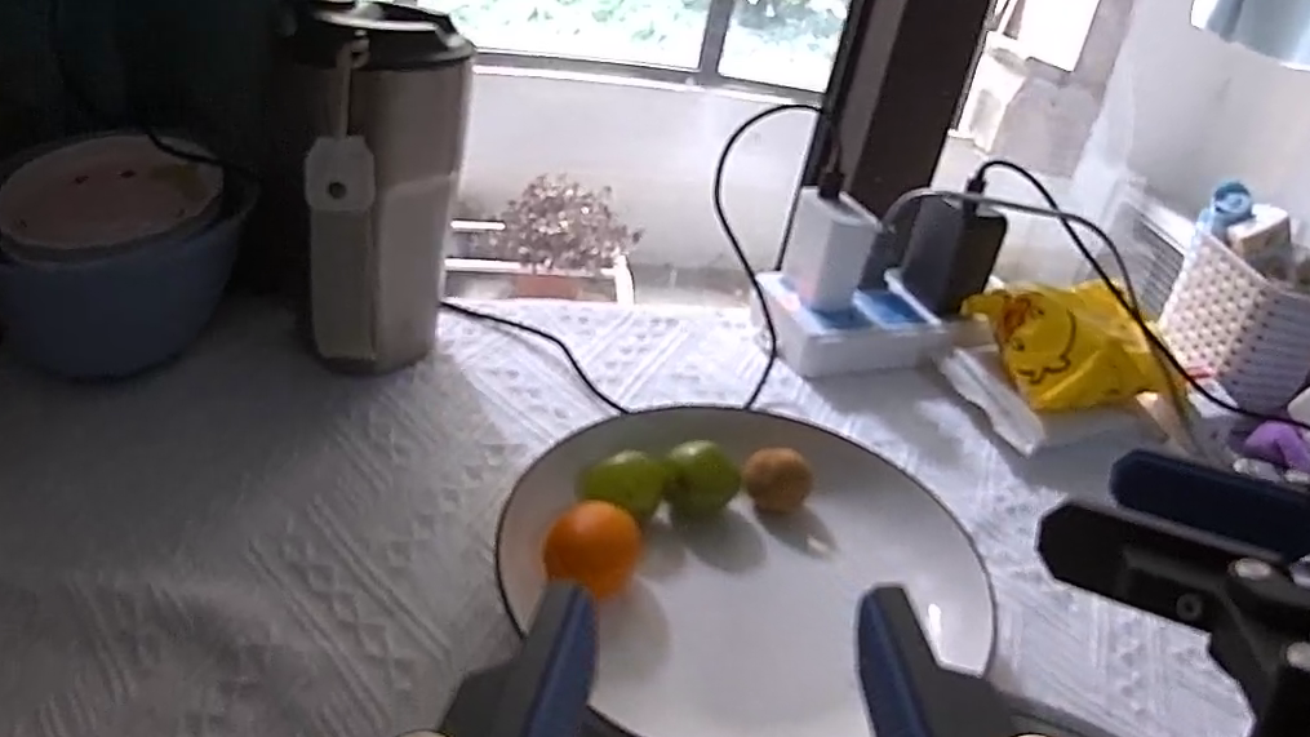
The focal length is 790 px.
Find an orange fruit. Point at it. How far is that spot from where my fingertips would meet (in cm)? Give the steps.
Where the fingertips would meet: pixel (717, 617), depth ~ 13.1 cm
Orange fruit: pixel (593, 549), depth ~ 25.7 cm
Forward = object depth - fingertip depth = 25.7 - 13.1 = 12.6 cm
Right of the fingertips ~ -4.1 cm
Down from the fingertips ~ 1.1 cm
Distance = sqrt(forward**2 + right**2 + down**2) = sqrt(12.6**2 + (-4.1)**2 + 1.1**2) = 13.3 cm
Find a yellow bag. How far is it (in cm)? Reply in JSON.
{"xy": [1074, 353], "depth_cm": 39.8}
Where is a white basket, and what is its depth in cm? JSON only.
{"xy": [1255, 327], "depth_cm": 42.3}
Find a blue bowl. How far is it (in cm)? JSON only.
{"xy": [106, 275], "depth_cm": 24.1}
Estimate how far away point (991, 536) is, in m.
0.349
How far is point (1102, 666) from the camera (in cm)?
29.4
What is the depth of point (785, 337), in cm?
43.7
